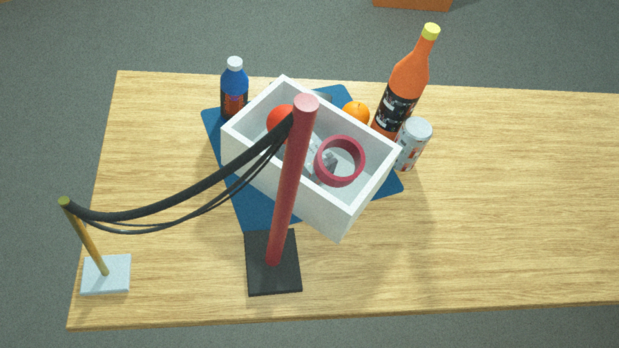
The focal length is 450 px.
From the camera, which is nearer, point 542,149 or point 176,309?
point 176,309

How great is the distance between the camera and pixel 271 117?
0.858 meters

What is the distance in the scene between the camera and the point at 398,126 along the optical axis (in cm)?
101.0

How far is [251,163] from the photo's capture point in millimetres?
877

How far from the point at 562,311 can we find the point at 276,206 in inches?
60.49

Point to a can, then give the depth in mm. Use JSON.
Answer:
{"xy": [412, 141], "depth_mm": 926}

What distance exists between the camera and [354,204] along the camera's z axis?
2.641ft

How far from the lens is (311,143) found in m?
0.918

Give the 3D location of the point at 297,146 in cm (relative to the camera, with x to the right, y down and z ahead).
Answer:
(-1.4, -3.3, 52.8)

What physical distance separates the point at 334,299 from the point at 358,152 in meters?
0.278

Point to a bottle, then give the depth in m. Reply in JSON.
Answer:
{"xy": [405, 85], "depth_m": 0.909}

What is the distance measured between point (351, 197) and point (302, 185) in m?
0.171

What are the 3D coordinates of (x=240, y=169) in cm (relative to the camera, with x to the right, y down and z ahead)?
(-14.1, -0.9, 91.7)

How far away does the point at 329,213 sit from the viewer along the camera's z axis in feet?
2.713

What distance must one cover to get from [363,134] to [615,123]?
0.793 meters

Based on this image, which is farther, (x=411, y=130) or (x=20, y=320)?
(x=20, y=320)

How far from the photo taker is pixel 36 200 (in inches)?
64.17

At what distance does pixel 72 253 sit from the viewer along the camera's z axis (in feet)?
5.064
